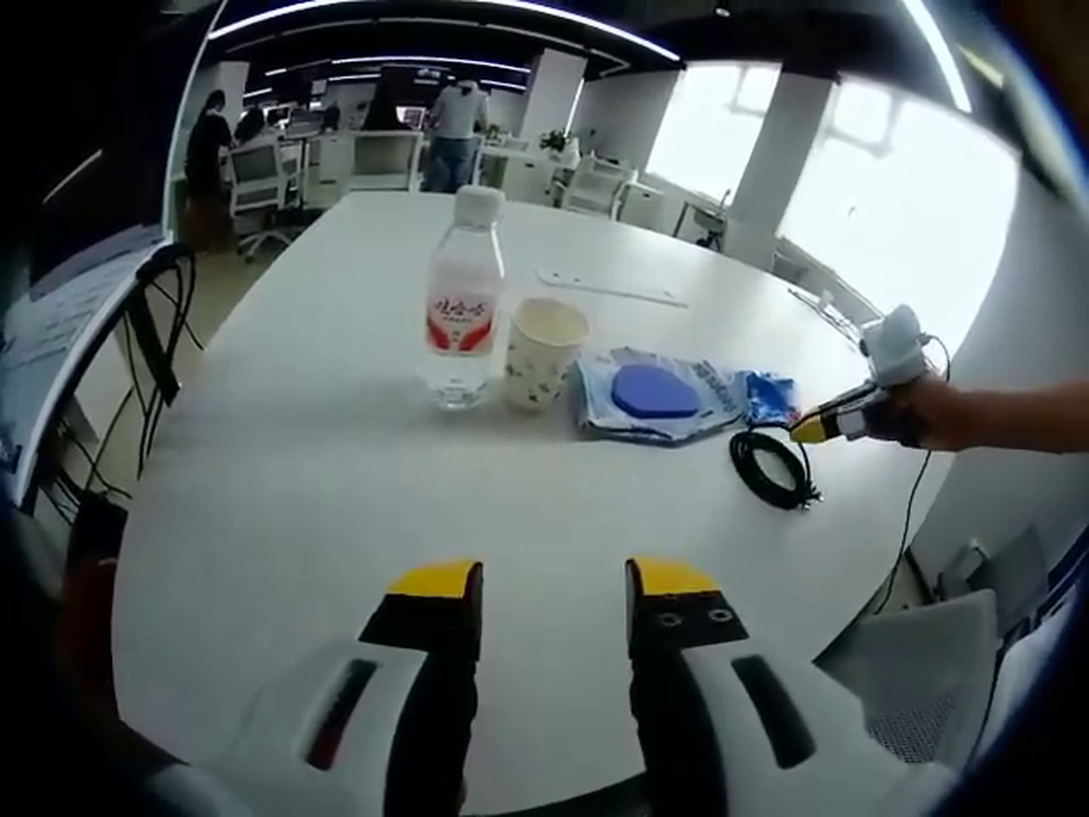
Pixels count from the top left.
If an object sitting exactly at the photo's centre swapped places with the blue tissue pack, which way would the blue tissue pack move, left or right?
a) right b) left
=> b
Suppose the paper cup was accidentally set down in the blue tissue pack's spot. To return it, should it go right or left in this view?
a) left b) right
=> a
If the blue tissue pack were perfectly sharp in this shot, would any blur on the paper cup come from it being in front of the focus or behind the focus?
a) in front of the focus b) behind the focus
=> a
